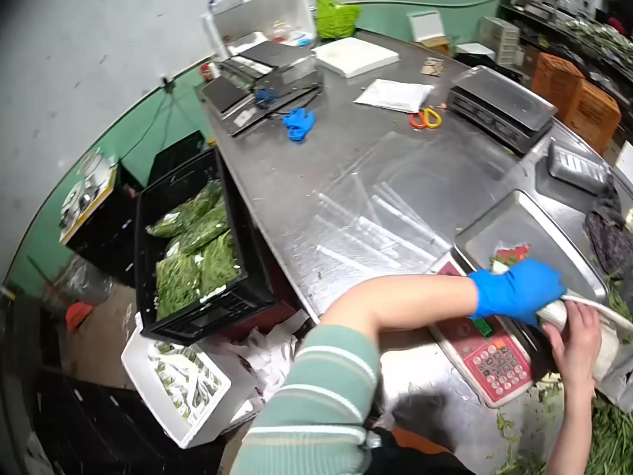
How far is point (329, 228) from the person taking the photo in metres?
0.640

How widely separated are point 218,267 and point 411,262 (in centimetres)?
50.3

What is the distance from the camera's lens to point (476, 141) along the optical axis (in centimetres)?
68.0

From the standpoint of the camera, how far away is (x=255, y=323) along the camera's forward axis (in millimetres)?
1207

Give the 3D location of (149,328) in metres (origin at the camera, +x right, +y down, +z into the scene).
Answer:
(-0.485, 0.256, 0.622)

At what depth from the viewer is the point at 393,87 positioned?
2.721 ft

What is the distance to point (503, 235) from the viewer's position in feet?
1.409

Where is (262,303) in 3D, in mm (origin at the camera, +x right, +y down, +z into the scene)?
(-162, 196, 766)

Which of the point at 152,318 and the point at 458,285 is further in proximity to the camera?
the point at 152,318

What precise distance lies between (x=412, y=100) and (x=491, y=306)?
0.755 meters

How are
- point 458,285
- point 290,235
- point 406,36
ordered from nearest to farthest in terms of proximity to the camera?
point 458,285 → point 290,235 → point 406,36

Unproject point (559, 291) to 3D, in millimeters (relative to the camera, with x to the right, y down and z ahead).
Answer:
(342, 78, 254)

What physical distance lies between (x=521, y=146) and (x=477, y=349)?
2.030 feet

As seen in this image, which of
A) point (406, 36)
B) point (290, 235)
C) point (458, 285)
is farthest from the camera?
point (406, 36)

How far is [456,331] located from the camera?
430 mm

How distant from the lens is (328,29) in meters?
1.230

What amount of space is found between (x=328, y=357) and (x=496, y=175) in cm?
68.3

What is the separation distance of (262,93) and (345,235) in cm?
63.6

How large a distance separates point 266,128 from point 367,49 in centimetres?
68.9

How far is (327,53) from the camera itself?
119.6cm

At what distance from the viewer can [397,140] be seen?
0.743 metres

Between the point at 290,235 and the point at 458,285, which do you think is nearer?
the point at 458,285

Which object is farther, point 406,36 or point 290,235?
point 406,36
